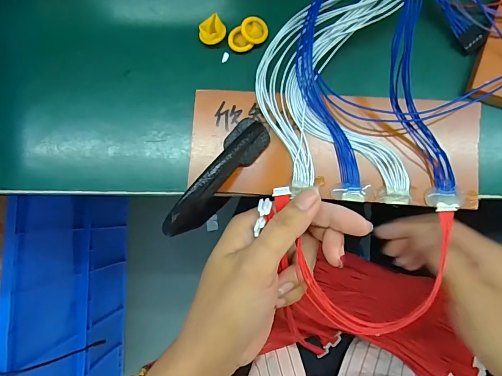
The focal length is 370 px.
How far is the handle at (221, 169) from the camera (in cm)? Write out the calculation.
Edge pixels: (258, 120), (171, 236)
Actual span: about 9.7 cm
Span in pixels = sqrt((258 - 171)^2 + (236 - 120)^2) = 145 px
Distance from the camera = focal length * actual span / span in pixels = 370 * 9.7 / 145 = 24.8 cm
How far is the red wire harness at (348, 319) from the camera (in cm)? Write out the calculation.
Edge pixels: (276, 211), (452, 211)
Actual span: about 12.0 cm
Span in pixels = 452 - 276 = 176 px
Distance from the camera = focal length * actual span / span in pixels = 370 * 12.0 / 176 = 25.2 cm
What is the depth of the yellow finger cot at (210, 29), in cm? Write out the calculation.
Edge pixels: (199, 40), (223, 23)
Actual span: about 2.2 cm
Span in pixels = sqrt((223 - 199)^2 + (40 - 23)^2) = 29 px
Distance from the camera = focal length * actual span / span in pixels = 370 * 2.2 / 29 = 28.1 cm
